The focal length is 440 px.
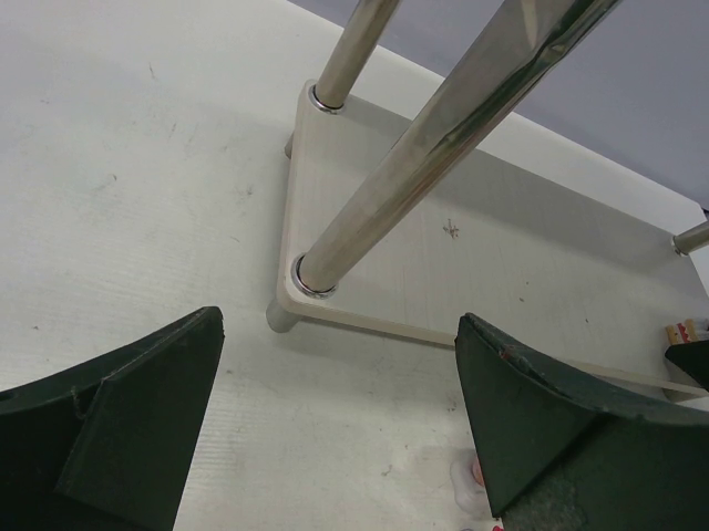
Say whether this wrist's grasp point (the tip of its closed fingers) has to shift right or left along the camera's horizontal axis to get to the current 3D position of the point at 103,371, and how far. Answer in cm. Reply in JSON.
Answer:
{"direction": "left", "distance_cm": 4.7}

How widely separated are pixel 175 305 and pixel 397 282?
0.475 ft

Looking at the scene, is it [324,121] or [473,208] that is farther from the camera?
[473,208]

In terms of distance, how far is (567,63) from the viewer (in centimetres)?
55.1

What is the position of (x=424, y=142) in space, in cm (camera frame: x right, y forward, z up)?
(2.6, 15.8, 4.7)

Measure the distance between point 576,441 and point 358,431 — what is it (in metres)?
0.248

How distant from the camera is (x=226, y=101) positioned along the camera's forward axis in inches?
14.89

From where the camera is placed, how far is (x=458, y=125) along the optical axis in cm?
14.7

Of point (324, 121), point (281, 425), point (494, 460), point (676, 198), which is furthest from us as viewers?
point (676, 198)

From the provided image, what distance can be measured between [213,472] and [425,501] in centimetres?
14.6

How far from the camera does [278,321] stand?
29.5cm

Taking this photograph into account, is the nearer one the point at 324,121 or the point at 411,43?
the point at 324,121

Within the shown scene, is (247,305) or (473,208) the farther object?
(473,208)

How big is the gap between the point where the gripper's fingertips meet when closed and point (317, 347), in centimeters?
17.0

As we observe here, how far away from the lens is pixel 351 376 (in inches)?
12.42

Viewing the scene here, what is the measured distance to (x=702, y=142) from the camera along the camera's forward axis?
66.4 centimetres

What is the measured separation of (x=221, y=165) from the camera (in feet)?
1.134

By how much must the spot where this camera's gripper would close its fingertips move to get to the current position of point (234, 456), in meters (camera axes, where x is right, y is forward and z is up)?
(-0.065, 0.108, -0.093)

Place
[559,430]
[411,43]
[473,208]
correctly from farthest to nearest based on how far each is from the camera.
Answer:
1. [411,43]
2. [473,208]
3. [559,430]

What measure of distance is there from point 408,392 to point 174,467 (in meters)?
0.241

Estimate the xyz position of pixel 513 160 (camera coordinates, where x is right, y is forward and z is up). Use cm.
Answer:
(20.2, 54.5, 13.8)

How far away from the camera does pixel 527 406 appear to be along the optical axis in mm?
87

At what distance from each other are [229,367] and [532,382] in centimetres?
22.8

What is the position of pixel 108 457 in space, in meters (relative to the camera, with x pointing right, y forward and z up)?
(-0.046, 0.082, -0.036)

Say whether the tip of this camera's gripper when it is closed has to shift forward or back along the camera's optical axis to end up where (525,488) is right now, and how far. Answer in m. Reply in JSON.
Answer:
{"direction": "back", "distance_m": 0.062}

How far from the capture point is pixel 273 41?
1.454 feet

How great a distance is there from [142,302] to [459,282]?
8.42 inches
